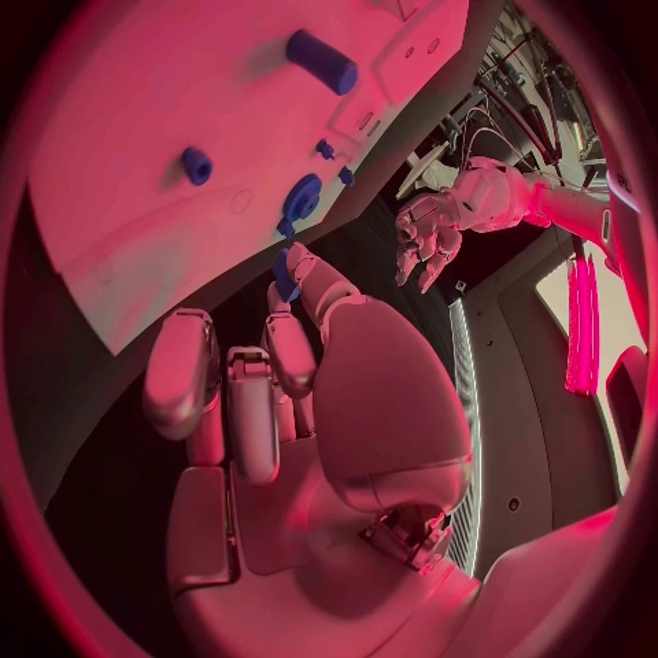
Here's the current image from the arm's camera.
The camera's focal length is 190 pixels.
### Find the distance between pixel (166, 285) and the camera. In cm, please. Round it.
It's about 13cm away.

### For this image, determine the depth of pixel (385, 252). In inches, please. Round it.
Estimated at 67in.

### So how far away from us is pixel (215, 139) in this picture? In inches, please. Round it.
Maybe 3in.

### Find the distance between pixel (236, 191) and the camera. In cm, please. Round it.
13cm from the camera.

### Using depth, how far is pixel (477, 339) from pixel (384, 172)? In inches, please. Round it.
Close to 85in.

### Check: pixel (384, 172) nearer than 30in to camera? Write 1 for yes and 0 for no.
1

